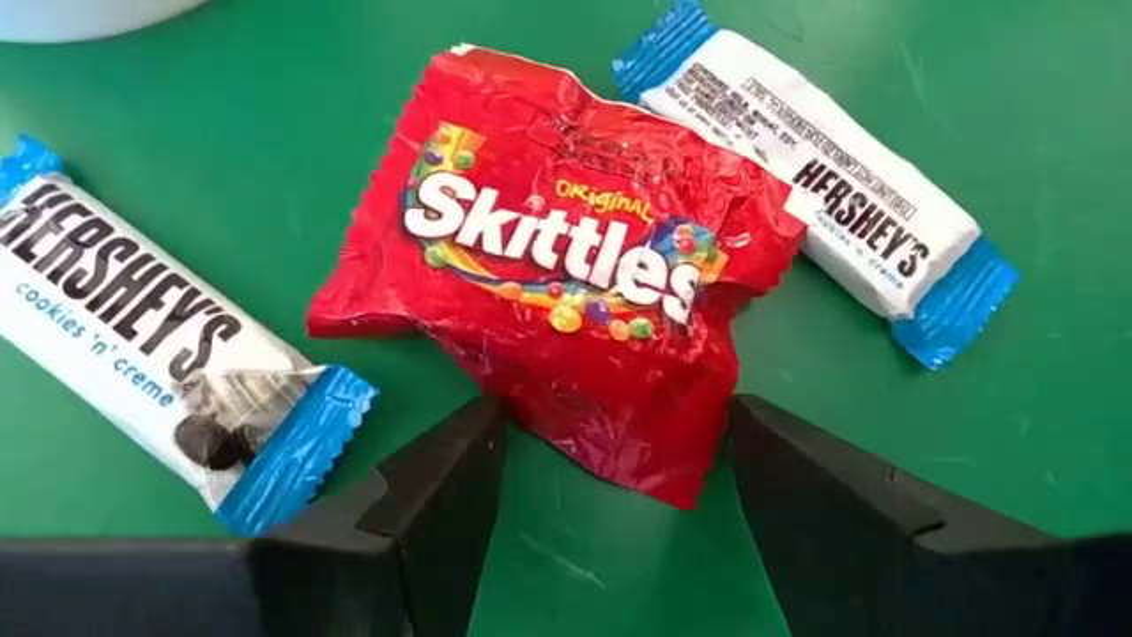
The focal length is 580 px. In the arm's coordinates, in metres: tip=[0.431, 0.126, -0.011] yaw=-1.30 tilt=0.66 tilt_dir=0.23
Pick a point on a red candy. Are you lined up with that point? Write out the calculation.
Red candy: at (579, 291)
Going straight down, the gripper lands at: (622, 423)
Error right in the picture ≈ -0.009 m
Error up in the picture ≈ 0.018 m
Picture right, in the arm's axes = (cos(yaw), sin(yaw)) = (cos(-1.30), sin(-1.30)) = (0.267, -0.964)
Picture up, in the arm's axes = (-sin(yaw), cos(yaw)) = (0.964, 0.267)
Move = error right * picture right + error up * picture up = -0.009 * (0.267, -0.964) + 0.018 * (0.964, 0.267) = (0.015, 0.013) m
Target = tip + move = (0.431, 0.126) + (0.015, 0.013) = (0.446, 0.139) m
Distance to move = sqrt(0.015^2 + 0.013^2) = 0.01985 m
Lined up (within 0.02 m)? 0.01985 < 0.02, so yes
